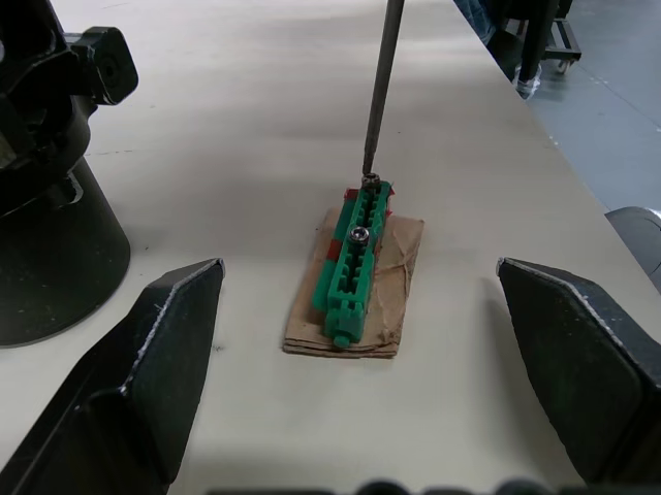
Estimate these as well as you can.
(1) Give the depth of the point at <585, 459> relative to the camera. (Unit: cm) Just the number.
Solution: 6.7
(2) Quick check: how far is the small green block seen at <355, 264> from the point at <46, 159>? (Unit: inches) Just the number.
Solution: 2.6
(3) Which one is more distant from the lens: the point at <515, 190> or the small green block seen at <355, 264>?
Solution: point at <515, 190>
